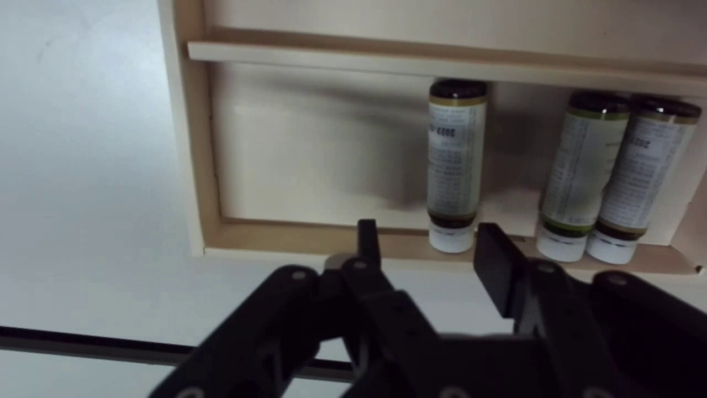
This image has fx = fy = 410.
narrower than 4 cm, the lone bottle?
yes

Along whichever side is longest, how long is the lone bottle?
8.1 cm

Need depth of the lone bottle from the camera.
17.5 cm

how far away is the lone bottle at (458, 155) from the divider at (386, 62)
5.0 cm

The divider — depth?
15.9 cm

